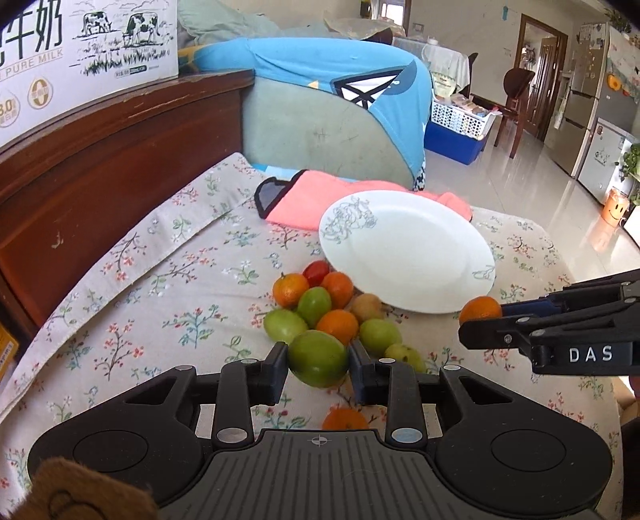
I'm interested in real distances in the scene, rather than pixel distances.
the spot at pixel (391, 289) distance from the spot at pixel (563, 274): 30 cm.
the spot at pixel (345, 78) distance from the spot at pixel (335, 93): 3 cm.
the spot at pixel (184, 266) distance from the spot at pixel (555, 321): 32 cm.
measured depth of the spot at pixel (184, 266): 29 cm.
